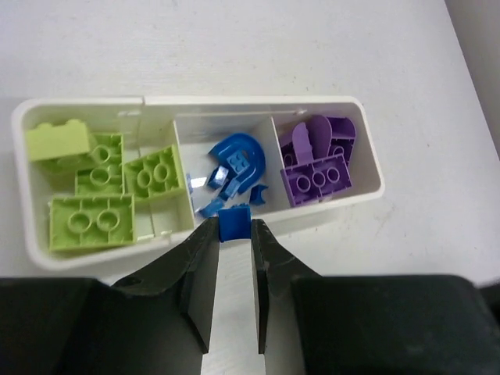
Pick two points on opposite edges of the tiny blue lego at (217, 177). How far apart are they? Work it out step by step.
Real size ≈ 2.1 cm
Endpoints: (212, 188), (223, 167)
Size in pixels = sqrt((223 - 212)^2 + (188 - 167)^2) = 24 px
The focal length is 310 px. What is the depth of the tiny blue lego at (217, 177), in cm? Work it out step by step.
Depth = focal length * real size / size in pixels = 310 * 2.1 / 24 = 27.1 cm
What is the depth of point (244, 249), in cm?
27.5
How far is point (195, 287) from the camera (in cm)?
8.7
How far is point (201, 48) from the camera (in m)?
0.299
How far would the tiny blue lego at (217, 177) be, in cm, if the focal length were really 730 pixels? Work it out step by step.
Depth = focal length * real size / size in pixels = 730 * 2.1 / 24 = 63.9 cm
